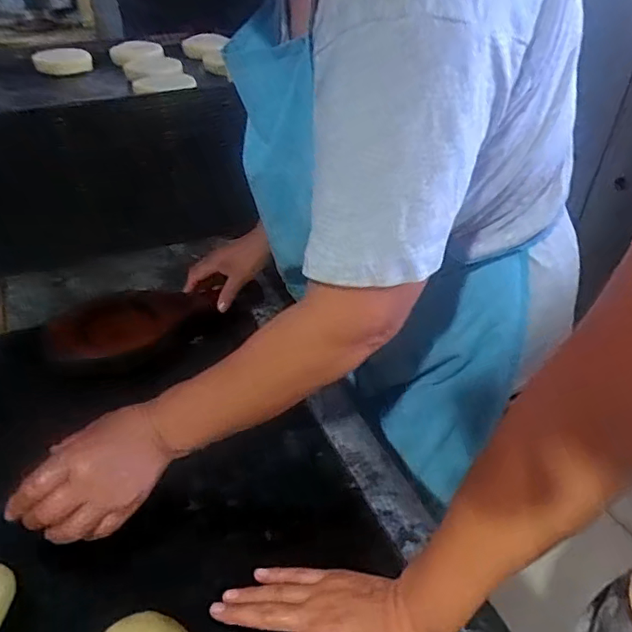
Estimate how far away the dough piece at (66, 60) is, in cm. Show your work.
Edges: (33, 64), (93, 59)
True size ≈ 10.6 cm
Size in pixels = √((93 - 33)² + (64 - 59)²) = 60 px
Focal length ≈ 540 px
Distance from the camera = focal length × true size / size in pixels = 540 × 10.6 / 60 = 95.4 cm
